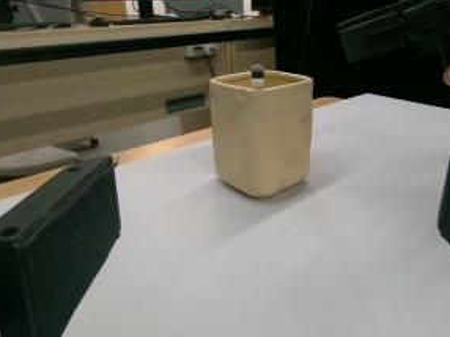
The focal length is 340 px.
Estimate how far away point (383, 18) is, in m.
0.236
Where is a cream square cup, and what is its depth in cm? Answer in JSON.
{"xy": [260, 117], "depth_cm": 29.4}
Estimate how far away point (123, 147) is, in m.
2.117
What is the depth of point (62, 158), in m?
1.724
